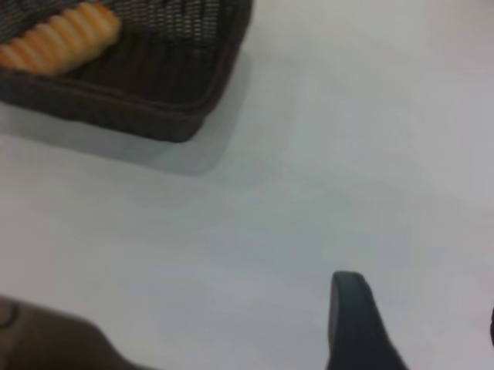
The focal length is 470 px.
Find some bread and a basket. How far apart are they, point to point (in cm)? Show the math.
Bread: pixel (74, 36), depth ≈ 53.5 cm
Basket: pixel (155, 85), depth ≈ 54.7 cm
Difference in the image plane ≈ 10.3 cm
Depth difference = 54.7 − 53.5 = 1.2 cm
Distance = √(difference in the image plane² + depth difference²) = √(10.3² + 1.2²) = 10.4 cm
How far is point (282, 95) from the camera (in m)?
0.560
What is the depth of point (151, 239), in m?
0.459
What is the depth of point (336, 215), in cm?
48.2
